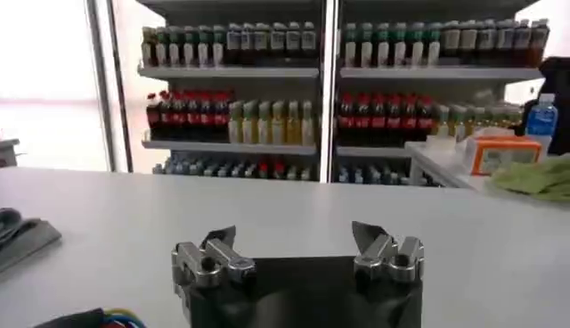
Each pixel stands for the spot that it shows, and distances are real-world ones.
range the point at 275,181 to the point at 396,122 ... 34.6 in
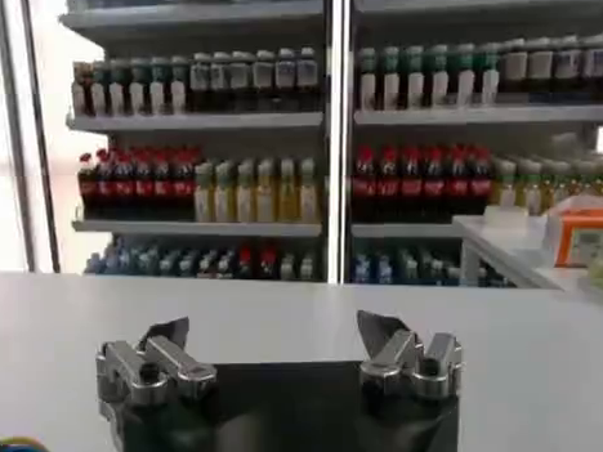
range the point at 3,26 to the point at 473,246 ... 89.7 in
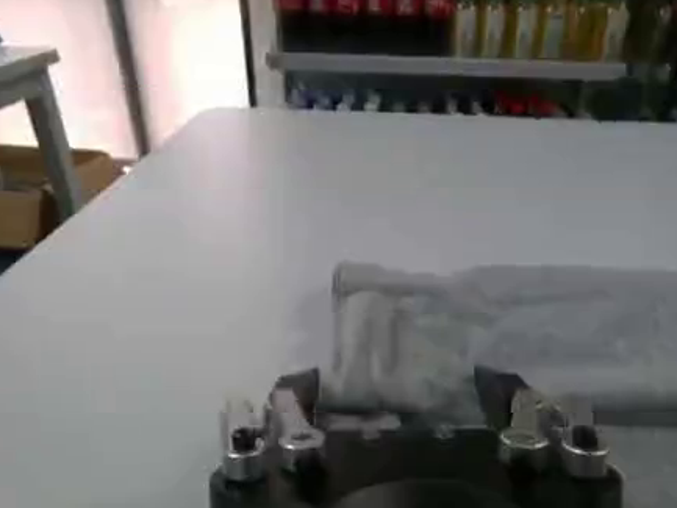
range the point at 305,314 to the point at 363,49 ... 44.6 in
